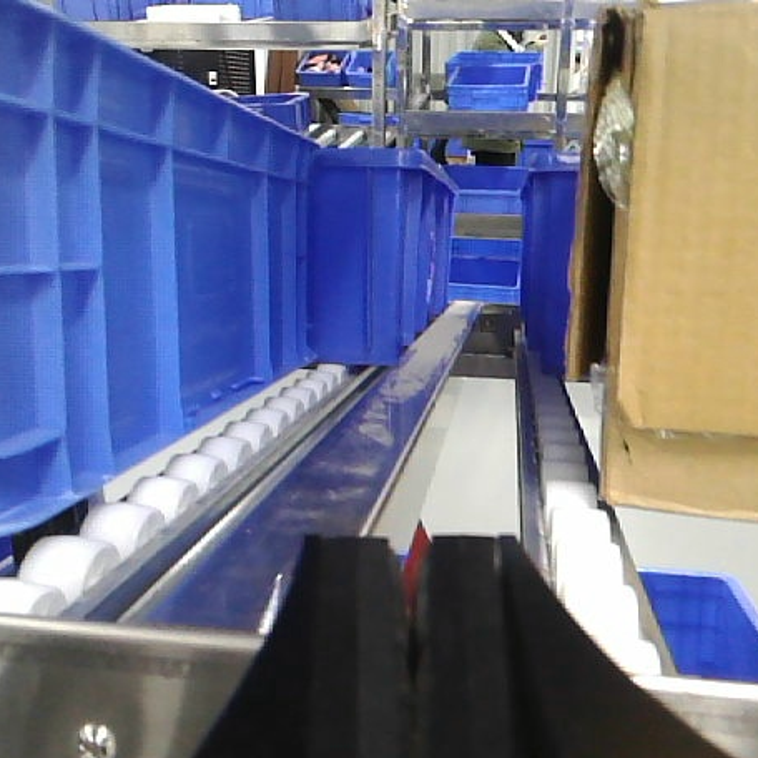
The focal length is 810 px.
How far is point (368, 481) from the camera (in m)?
0.407
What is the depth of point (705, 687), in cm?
18.5
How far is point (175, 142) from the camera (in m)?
0.362
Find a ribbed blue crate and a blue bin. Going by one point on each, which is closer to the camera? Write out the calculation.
Ribbed blue crate: at (381, 203), depth ≈ 62.6 cm
Blue bin: at (88, 240), depth ≈ 29.2 cm
Compare the depths: 29.2 < 62.6
Closer to the camera: blue bin
